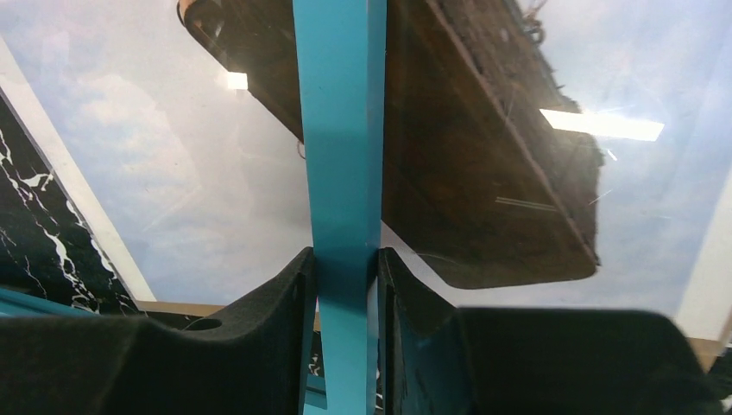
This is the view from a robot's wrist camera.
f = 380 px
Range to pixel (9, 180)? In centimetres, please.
Close to 21.1 centimetres.
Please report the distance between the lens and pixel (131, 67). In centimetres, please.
Depth: 14.9 centimetres.
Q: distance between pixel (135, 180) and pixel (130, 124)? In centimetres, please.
I get 2.9 centimetres.
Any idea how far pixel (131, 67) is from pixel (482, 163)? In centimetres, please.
That's roughly 14.3 centimetres.
